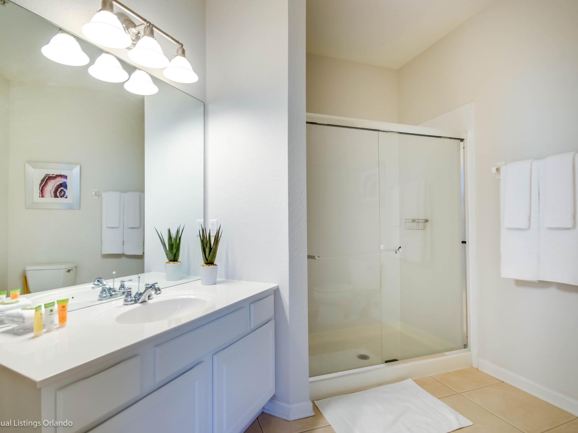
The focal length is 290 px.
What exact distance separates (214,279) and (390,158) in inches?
59.3

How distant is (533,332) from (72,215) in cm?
269

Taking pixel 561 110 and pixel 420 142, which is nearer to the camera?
pixel 561 110

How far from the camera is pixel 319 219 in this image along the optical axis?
195 cm

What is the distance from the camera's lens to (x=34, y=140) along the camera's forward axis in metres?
1.09

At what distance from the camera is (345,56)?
2871mm

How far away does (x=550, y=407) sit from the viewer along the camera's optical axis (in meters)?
1.71

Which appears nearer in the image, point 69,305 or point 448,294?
point 69,305

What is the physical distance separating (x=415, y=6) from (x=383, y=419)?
2840 mm

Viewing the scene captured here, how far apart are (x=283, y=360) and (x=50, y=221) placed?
1.33 meters

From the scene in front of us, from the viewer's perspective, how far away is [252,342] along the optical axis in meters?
1.44

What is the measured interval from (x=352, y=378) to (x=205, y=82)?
2.21 metres

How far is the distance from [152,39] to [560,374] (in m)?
2.96

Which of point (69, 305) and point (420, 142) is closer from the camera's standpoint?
point (69, 305)

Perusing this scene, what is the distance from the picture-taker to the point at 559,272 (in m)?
1.63

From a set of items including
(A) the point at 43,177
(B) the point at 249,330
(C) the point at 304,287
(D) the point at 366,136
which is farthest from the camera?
(D) the point at 366,136

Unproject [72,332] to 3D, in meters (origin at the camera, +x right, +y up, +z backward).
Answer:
(-0.71, -0.38, -0.94)

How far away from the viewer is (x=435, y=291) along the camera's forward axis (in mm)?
2295

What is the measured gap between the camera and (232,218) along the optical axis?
5.94ft

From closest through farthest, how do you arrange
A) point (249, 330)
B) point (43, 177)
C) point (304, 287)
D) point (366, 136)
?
point (43, 177) < point (249, 330) < point (304, 287) < point (366, 136)

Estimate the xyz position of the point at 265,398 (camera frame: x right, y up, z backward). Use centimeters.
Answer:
(-12, -97, -153)

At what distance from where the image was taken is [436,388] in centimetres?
193

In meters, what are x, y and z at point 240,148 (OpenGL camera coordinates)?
(-0.30, 0.43, -1.80)
